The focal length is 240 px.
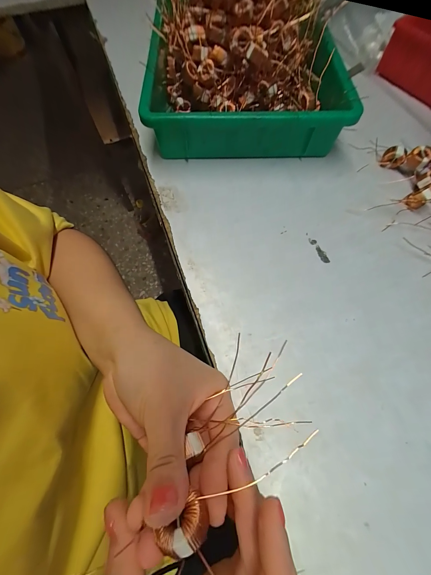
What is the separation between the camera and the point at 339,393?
0.21m

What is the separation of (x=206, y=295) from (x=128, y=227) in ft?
3.49

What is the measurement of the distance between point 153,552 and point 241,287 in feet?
0.62

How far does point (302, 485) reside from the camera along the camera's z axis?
0.597 ft

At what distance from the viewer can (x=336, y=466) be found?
0.19 meters

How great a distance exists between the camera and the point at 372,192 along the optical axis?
0.29m

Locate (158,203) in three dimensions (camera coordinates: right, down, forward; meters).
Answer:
(-0.069, -0.102, 0.292)

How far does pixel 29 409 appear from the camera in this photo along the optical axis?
16.2 centimetres

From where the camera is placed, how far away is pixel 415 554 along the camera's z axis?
16.7 cm

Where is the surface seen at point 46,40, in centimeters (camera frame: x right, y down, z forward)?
(-47.3, -69.3, 68.0)

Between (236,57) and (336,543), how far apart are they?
0.45 m

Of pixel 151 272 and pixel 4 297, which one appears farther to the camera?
pixel 151 272

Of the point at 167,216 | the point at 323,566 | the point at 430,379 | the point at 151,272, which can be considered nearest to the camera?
the point at 323,566

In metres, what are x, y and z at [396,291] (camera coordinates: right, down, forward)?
(0.182, 0.004, 0.244)

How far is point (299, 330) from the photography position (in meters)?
0.23

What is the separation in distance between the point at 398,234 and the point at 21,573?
40.9 cm

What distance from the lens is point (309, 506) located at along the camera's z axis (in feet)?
0.58

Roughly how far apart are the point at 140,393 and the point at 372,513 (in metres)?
0.19

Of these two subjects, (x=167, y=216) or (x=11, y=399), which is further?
(x=167, y=216)

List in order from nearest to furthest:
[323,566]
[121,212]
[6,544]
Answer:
[6,544] → [323,566] → [121,212]

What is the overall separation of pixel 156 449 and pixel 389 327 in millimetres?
227

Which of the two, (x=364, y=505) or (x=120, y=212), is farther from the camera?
(x=120, y=212)

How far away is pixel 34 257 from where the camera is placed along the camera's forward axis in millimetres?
225
